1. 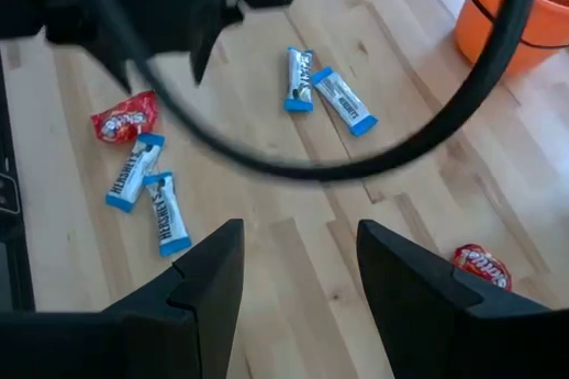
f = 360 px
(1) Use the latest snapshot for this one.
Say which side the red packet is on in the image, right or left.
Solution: left
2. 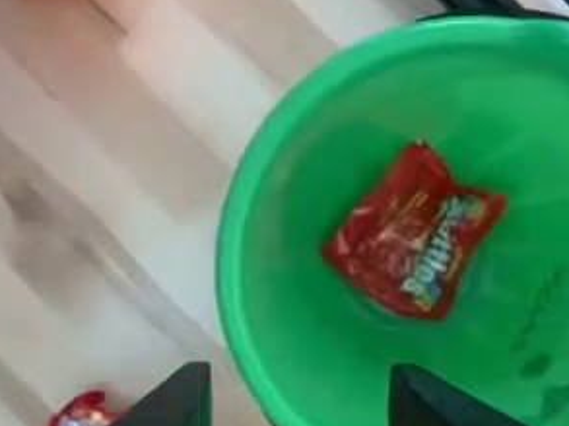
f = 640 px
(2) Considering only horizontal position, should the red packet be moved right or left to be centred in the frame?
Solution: left
